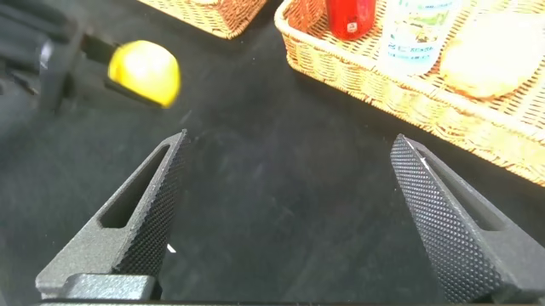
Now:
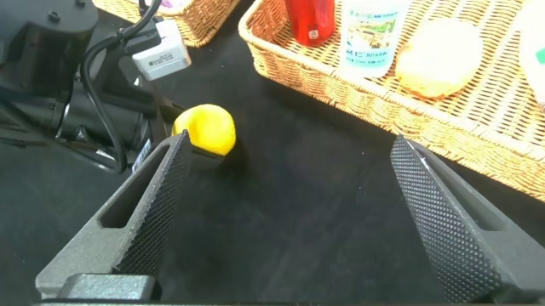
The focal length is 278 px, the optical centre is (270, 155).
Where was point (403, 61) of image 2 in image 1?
[449, 58]
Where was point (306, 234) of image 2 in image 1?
[335, 235]
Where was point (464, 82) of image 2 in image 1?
[519, 82]
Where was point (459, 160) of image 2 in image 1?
[509, 166]
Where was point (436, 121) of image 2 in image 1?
[488, 123]
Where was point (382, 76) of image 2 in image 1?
[424, 74]
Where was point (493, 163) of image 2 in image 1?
out of view
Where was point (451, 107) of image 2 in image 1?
[502, 109]
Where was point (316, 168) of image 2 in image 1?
[348, 167]
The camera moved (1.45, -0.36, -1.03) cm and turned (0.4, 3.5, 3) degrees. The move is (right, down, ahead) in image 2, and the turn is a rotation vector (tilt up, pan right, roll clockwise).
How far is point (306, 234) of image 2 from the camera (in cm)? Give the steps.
Same point in image 1: (335, 235)
Lens distortion: small
Without the rotation = (335, 235) rotated by (-0.4, -3.5, -3) degrees = (322, 233)
Disparity in x = 322 - 306 = 16 px
Pixels from centre = 322 - 270 = 52 px
Depth = (focal length * move right - pixels from centre * move ahead) / disparity = (278 * 1.45 - 52 * (-1.03)) / 16 = (403.1 - (-53.56)) / 16 = 456.66 / 16 = 28.5 cm
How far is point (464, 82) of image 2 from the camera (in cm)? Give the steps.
Same point in image 1: (519, 82)
Lens distortion: small
Without the rotation = (519, 82) rotated by (-0.4, -3.5, -3) degrees = (486, 76)
Disparity in x = 486 - 464 = 22 px
Pixels from centre = 486 - 270 = 216 px
Depth = (focal length * move right - pixels from centre * move ahead) / disparity = (278 * 1.45 - 216 * (-1.03)) / 22 = (403.1 - (-222.48)) / 22 = 625.58 / 22 = 28.4 cm
